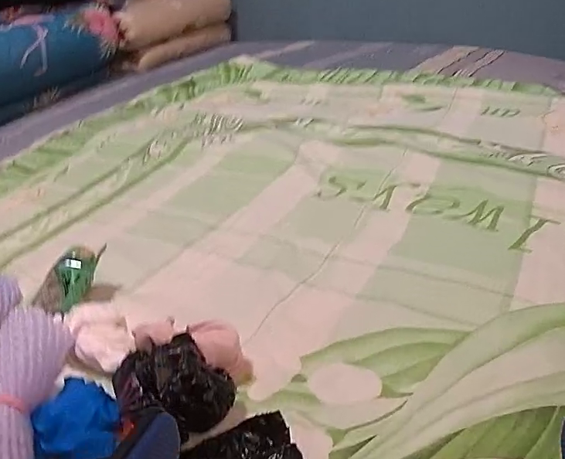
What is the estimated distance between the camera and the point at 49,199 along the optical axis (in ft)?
2.325

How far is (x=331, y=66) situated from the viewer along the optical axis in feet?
4.429

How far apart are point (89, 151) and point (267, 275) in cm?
62.7

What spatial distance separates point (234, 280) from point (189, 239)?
106 mm

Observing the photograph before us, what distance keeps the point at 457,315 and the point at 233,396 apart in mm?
180

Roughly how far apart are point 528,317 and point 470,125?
44.7 cm

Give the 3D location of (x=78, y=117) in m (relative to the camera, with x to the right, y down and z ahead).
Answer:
(-0.580, -0.317, 1.225)

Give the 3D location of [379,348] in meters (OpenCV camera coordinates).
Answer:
(0.068, 0.084, 0.326)

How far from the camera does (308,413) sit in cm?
28.4

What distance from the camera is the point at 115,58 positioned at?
5.644 ft

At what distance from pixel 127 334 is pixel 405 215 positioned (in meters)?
0.297

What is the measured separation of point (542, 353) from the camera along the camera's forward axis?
296 millimetres

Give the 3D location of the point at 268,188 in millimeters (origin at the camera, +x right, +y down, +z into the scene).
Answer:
(-18, -52, 595)

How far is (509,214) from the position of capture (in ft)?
1.502

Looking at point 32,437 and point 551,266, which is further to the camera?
point 551,266

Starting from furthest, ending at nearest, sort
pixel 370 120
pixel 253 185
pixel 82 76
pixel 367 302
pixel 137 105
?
pixel 82 76, pixel 137 105, pixel 370 120, pixel 253 185, pixel 367 302

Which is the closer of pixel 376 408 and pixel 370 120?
pixel 376 408

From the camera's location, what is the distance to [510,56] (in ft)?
4.464

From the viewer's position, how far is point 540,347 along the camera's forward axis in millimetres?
300

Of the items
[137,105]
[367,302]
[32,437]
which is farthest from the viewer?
[137,105]

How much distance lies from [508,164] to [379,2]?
1.380m

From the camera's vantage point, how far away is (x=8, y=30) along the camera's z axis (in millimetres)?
1307
